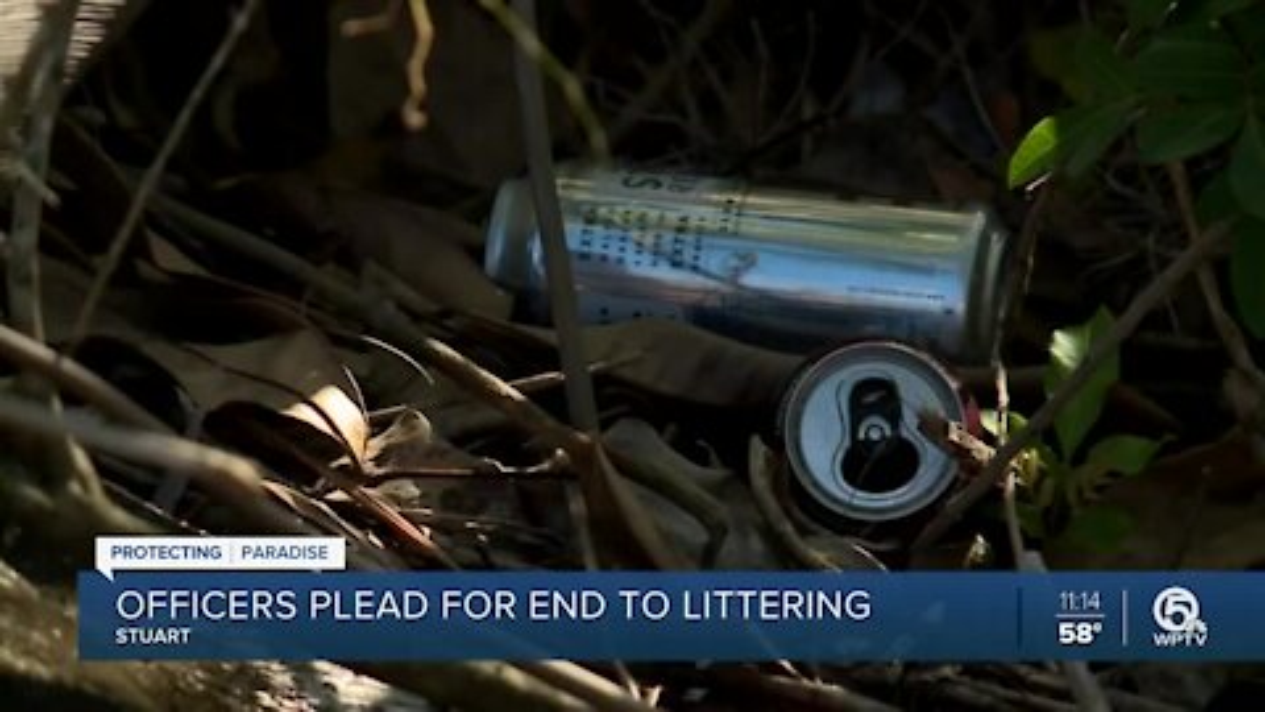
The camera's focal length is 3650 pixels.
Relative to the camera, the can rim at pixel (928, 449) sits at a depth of 108.9cm.
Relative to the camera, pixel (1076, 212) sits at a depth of 127.0cm.
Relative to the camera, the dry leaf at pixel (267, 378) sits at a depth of 107.0cm.
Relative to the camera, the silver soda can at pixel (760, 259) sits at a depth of 116.3cm.
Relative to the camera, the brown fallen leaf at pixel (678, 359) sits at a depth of 113.6cm.
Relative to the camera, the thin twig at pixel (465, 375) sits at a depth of 103.6cm.
